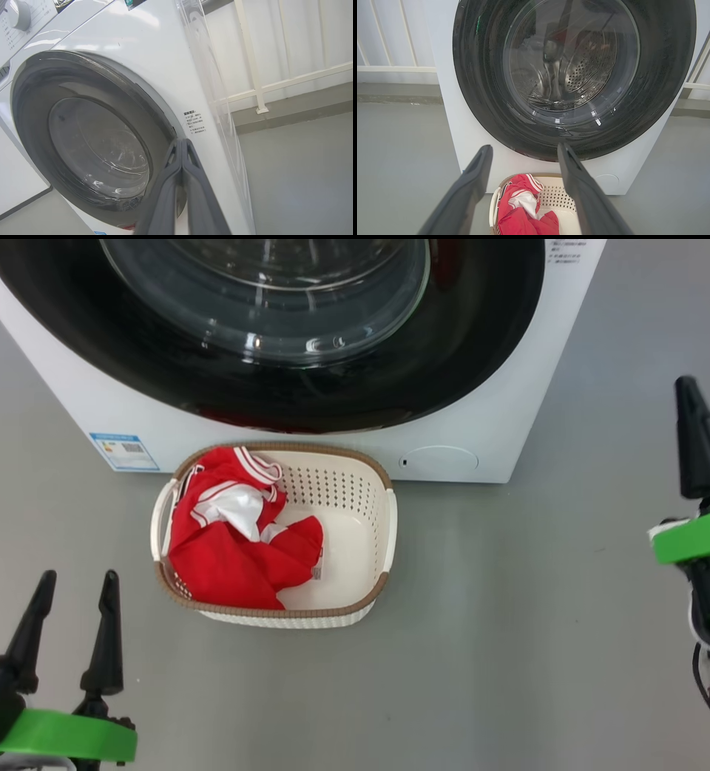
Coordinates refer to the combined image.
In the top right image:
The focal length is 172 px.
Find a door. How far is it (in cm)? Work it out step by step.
Location: (482, 85)
Opposite edges: (458, 81), (683, 81)
Apparent size = 683 − 458 = 225 px
True size ≈ 45.2 cm
Distance = focal length × true size ÷ apparent size = 172 × 45.2 ÷ 225 = 34.6 cm
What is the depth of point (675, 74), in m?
0.329
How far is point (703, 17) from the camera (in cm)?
32.1
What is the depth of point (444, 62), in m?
0.363
